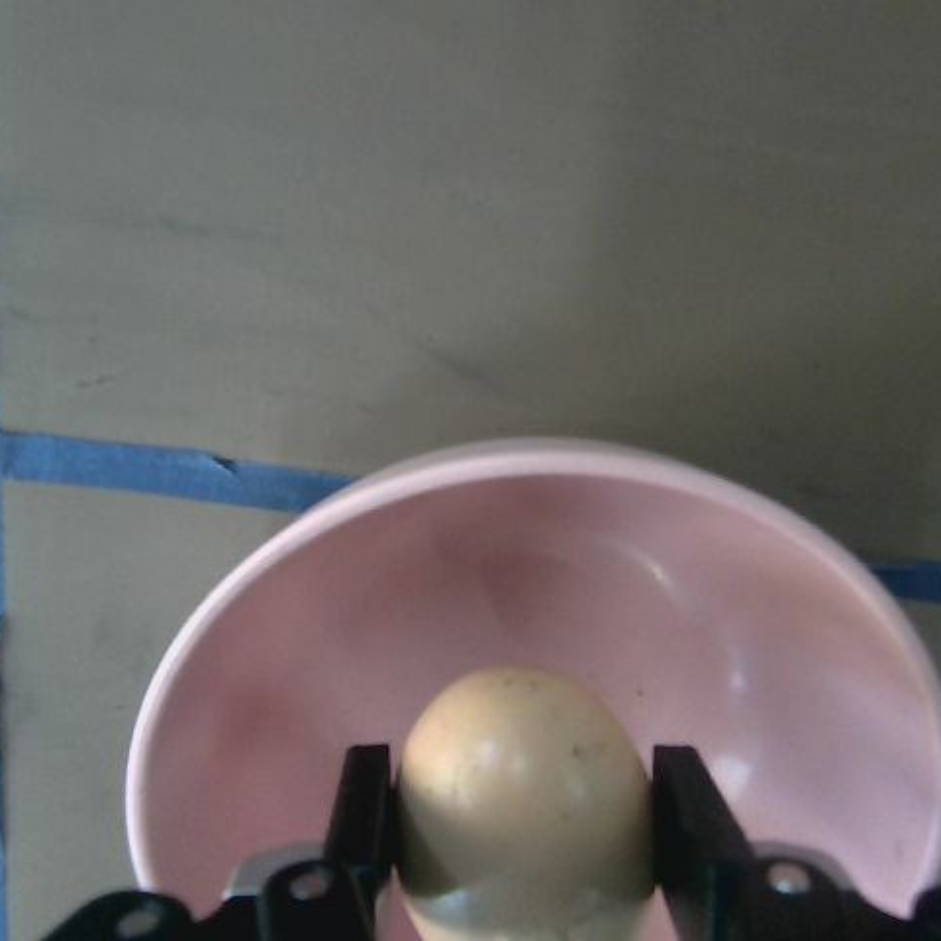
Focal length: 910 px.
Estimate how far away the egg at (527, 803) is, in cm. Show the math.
Actual size: about 4.0 cm
Edge pixels: (396, 803), (651, 803)
Size in the image = 651 - 396 = 255 px
Distance = focal length * actual size / size in the image = 910 * 4.0 / 255 = 14.3 cm
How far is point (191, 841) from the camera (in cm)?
15.3
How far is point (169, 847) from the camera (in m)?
0.148
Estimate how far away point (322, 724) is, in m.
0.176
